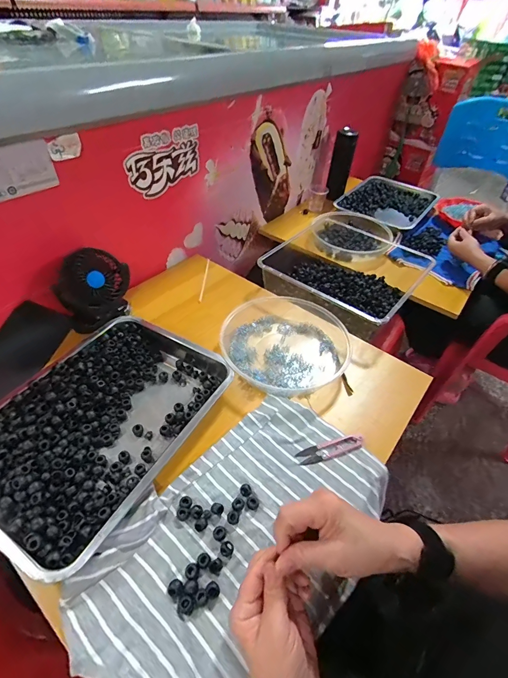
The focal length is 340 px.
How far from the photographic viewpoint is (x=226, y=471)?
0.462m

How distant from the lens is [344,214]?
1061 millimetres

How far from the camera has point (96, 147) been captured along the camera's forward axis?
0.633m

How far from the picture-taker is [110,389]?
1.720 feet

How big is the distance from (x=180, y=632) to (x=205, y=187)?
0.766 meters

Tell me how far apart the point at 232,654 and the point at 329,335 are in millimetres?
479

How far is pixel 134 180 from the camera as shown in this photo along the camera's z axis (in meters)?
0.625

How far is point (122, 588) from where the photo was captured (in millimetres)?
365

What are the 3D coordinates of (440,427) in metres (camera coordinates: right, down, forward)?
(0.637, 0.301, 1.162)

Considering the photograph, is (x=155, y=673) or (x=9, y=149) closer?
(x=155, y=673)

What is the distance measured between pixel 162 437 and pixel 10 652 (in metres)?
0.325

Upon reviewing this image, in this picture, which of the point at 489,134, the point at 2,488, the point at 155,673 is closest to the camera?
the point at 155,673

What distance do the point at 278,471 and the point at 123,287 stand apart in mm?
421

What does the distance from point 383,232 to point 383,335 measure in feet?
1.340

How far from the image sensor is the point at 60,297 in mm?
583

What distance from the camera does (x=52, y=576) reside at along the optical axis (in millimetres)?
340

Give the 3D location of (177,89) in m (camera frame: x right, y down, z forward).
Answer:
(-0.199, -0.646, 0.880)

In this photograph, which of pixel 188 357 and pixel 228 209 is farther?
pixel 228 209

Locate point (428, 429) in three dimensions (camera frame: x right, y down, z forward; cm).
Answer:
(59.0, 30.6, 115.1)

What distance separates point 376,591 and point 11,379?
0.615 metres

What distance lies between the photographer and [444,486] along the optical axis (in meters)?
1.029

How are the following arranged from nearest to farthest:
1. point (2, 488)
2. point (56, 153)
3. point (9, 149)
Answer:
point (2, 488), point (9, 149), point (56, 153)
